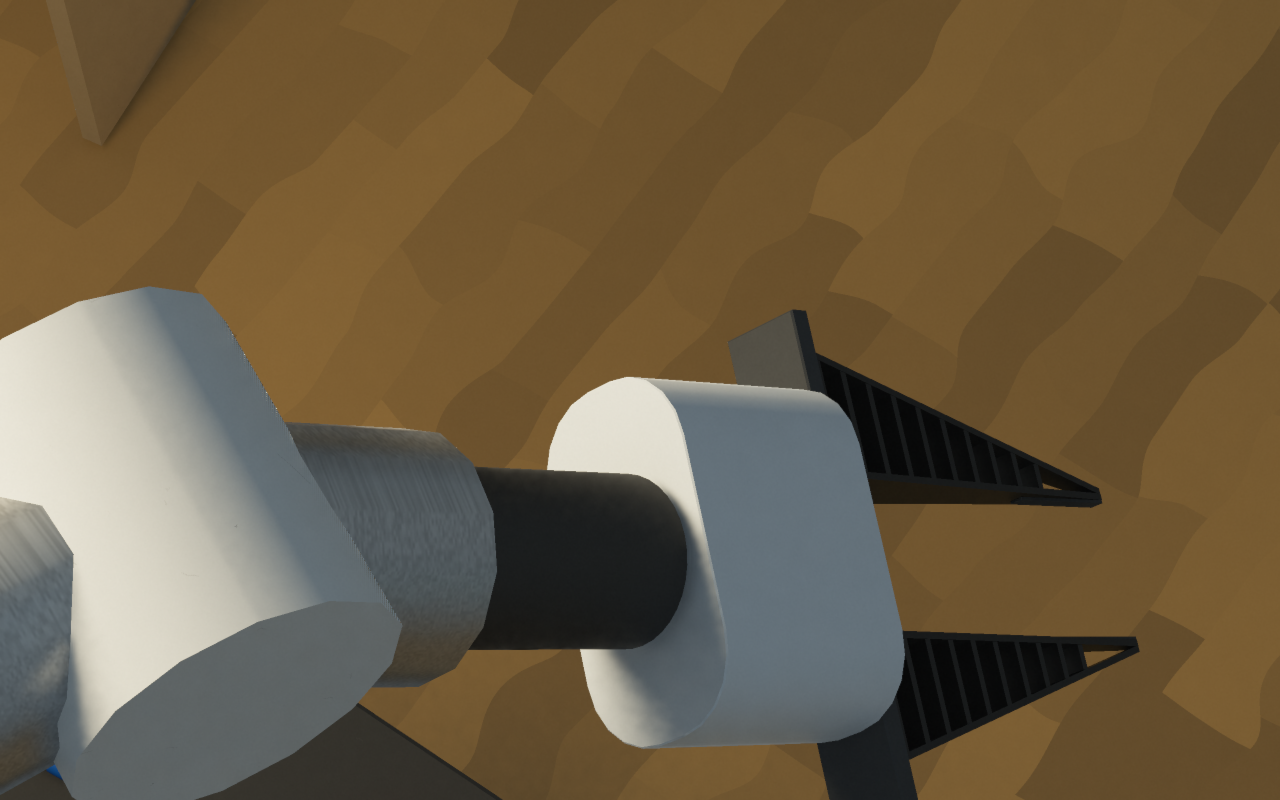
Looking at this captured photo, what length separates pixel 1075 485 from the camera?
936mm

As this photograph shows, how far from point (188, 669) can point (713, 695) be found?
0.526 feet

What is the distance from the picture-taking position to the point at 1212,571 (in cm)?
209.3

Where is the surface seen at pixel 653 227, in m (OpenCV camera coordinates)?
(0.009, -0.109, 2.197)

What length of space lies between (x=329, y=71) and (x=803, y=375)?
4.677 feet

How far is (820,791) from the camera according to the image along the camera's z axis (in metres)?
2.029

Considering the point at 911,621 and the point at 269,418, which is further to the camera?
the point at 911,621

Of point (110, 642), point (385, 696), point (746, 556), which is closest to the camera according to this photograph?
point (110, 642)

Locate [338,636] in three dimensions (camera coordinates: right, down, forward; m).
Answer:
(-0.060, 0.047, 0.693)

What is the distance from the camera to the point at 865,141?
7.304ft

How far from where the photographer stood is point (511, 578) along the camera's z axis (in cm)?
75.6

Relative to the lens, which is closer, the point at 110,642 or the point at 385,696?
the point at 110,642

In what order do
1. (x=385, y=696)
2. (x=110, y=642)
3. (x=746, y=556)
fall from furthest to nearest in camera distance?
(x=385, y=696) > (x=746, y=556) > (x=110, y=642)

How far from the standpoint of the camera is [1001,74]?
2249 mm

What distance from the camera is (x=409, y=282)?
2.179 metres

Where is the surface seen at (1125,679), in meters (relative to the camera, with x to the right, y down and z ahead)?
(0.288, 0.166, 2.062)

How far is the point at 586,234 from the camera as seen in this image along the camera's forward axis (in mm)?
2195

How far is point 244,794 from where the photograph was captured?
1.263m

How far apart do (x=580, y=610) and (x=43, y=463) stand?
0.142 m

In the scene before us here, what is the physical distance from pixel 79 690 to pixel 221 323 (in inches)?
3.57

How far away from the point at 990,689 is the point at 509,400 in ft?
4.186

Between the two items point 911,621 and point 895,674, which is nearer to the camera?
point 895,674

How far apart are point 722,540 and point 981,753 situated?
126.8 centimetres
